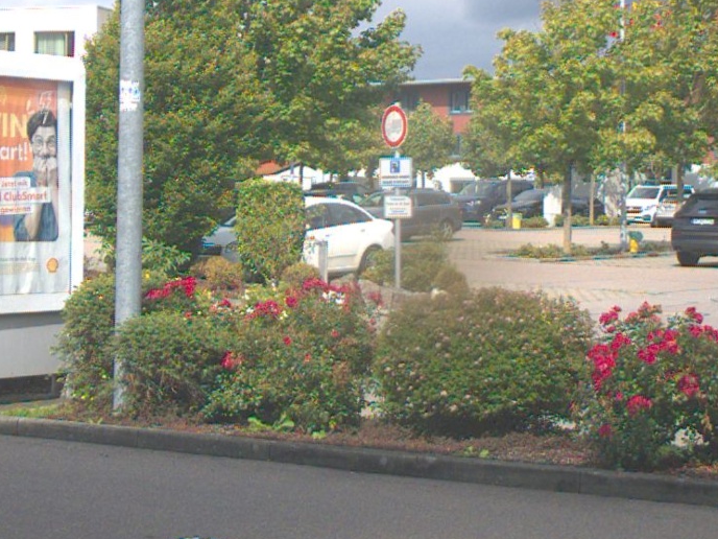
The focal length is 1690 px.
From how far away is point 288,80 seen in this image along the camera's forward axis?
97.3 ft

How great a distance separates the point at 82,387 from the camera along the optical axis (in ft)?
42.4

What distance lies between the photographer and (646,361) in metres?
9.69

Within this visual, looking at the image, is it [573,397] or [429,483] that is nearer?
[429,483]

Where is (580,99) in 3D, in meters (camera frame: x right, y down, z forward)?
(4.94, -3.61, 37.91)

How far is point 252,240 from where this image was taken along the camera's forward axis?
82.0ft

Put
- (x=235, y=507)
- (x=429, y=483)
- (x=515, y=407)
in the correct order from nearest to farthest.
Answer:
(x=235, y=507), (x=429, y=483), (x=515, y=407)

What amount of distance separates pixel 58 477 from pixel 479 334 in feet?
8.72

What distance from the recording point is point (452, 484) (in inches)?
380

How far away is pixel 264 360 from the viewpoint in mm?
11733

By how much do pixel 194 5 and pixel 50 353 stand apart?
13.9m

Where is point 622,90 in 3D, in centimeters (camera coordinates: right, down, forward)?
(652, -425, 4216)

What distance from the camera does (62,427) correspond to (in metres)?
11.2

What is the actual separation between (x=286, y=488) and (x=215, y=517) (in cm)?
105

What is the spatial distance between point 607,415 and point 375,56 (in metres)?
21.0

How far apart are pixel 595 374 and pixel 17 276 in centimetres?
508

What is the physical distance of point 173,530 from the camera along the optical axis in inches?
318

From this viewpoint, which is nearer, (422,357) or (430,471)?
(430,471)

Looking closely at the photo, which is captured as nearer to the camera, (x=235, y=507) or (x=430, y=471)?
(x=235, y=507)

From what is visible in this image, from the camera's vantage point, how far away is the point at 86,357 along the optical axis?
12.9m

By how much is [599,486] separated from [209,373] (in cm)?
327

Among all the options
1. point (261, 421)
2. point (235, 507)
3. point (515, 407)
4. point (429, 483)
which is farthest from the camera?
point (261, 421)

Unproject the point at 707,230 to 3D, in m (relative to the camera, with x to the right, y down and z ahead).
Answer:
(7.29, -0.79, 36.03)
